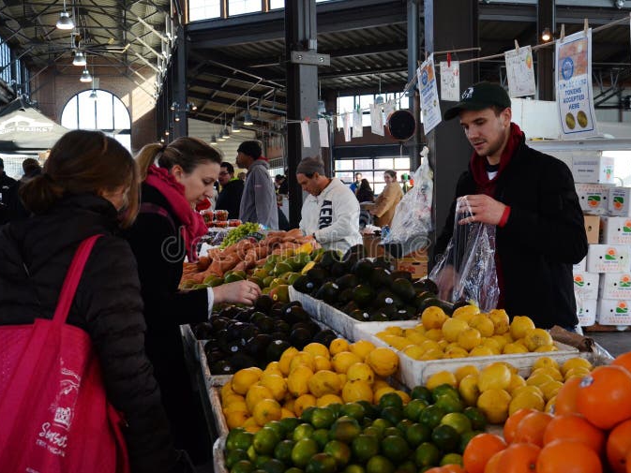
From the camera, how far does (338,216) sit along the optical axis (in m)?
5.96

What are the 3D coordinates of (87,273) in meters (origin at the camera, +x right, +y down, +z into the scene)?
(-0.59, 0.10, 1.73)

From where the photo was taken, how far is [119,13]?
25.1m

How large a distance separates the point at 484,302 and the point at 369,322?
0.62 m

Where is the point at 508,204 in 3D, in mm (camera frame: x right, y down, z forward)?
(797, -132, 2772)

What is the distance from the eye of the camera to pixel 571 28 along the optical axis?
1560 cm

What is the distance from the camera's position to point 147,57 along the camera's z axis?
104 ft

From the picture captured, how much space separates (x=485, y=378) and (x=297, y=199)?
6942mm

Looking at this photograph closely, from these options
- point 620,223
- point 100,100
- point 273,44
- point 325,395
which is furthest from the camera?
point 100,100

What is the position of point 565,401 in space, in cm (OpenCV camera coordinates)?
(47, 31, 127)

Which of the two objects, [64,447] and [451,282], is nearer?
[64,447]

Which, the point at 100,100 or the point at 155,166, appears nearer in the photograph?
the point at 155,166

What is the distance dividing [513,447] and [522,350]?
1.05 m

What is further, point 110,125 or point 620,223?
point 110,125

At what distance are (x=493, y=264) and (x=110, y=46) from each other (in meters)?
27.9

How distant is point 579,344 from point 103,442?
1551 mm

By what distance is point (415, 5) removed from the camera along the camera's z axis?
1307cm

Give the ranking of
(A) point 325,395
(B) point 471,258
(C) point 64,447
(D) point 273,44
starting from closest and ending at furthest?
(C) point 64,447, (A) point 325,395, (B) point 471,258, (D) point 273,44

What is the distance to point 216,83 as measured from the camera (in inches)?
958

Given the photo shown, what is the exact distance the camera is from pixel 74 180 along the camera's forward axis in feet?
6.00

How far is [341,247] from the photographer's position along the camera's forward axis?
19.6 feet

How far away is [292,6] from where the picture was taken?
314 inches

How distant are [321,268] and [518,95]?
214 cm
